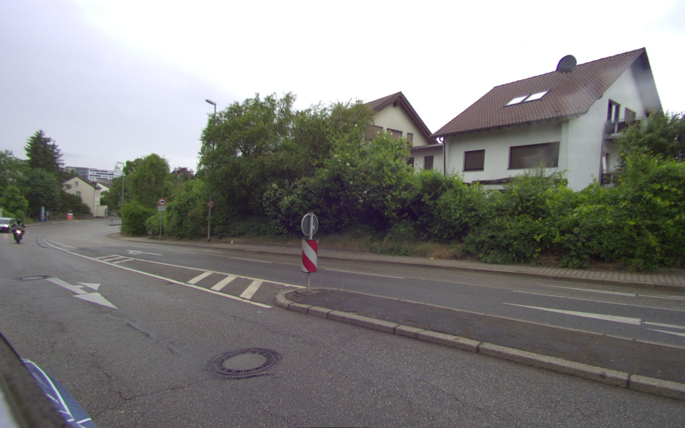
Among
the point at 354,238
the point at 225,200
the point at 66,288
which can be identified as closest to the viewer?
the point at 66,288

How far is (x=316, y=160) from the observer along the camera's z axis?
64.1ft

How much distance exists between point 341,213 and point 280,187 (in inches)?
186

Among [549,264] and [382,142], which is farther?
[382,142]

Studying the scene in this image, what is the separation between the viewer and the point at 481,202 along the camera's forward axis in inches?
530

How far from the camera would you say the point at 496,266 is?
12.6 metres

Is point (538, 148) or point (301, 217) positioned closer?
point (301, 217)

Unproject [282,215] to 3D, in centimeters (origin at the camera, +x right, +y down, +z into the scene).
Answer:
(-320, 18, 2081)

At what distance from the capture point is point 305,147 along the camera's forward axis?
20478 millimetres

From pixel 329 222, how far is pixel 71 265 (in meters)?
11.4

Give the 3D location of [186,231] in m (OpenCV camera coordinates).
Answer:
(-12.50, 1.51, 29.49)

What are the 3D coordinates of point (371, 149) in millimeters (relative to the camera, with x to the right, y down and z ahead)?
(1878, -3309, 19231)

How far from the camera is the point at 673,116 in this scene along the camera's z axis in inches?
504

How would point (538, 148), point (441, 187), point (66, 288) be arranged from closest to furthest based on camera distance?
point (66, 288)
point (441, 187)
point (538, 148)

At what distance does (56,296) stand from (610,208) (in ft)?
49.6

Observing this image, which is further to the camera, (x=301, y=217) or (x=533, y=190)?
(x=301, y=217)

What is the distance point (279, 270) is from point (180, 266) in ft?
13.9

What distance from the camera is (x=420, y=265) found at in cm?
1344

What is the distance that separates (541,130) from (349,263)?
14.0 metres

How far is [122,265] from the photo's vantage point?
13203mm

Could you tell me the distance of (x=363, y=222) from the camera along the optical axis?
18.3 meters

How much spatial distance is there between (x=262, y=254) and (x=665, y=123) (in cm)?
1785

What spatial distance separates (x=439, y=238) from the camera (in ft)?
51.3
